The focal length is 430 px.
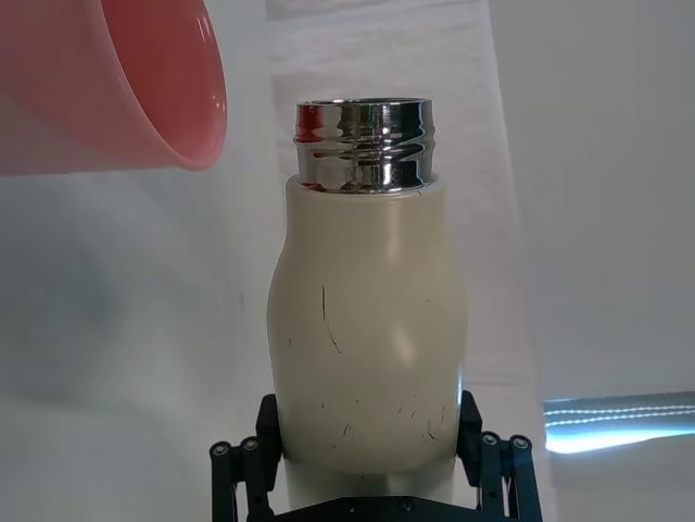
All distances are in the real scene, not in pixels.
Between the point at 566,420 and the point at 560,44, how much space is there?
2.038 ft

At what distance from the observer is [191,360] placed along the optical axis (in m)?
0.271

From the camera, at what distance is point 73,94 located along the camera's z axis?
3.68 inches

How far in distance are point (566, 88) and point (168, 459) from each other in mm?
710

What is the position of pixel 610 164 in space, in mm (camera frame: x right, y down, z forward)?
(407, -162, 665)

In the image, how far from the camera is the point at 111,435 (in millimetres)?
190

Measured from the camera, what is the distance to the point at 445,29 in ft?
1.972

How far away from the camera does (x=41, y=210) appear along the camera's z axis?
167 mm

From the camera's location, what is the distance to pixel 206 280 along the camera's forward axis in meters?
0.309

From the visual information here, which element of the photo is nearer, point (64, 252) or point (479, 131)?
point (64, 252)

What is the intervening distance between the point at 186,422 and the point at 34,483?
0.358ft

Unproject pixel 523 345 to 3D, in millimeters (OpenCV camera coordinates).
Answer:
(223, 100, 551)

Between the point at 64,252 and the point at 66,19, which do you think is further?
the point at 64,252

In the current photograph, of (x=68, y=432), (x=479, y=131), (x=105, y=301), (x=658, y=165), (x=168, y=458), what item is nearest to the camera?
(x=68, y=432)

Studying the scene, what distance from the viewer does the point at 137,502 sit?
0.203m

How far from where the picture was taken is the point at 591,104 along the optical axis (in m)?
0.653

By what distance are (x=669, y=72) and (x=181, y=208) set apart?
0.742 meters

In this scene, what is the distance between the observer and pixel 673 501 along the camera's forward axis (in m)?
0.744

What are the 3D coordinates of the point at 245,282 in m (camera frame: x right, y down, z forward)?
(-0.096, 0.013, 0.390)

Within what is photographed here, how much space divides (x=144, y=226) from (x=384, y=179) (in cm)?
17.4

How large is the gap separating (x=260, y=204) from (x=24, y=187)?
0.304 metres

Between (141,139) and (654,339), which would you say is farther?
(654,339)

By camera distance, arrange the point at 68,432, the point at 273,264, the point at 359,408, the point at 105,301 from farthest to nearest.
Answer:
the point at 273,264 > the point at 105,301 > the point at 68,432 > the point at 359,408
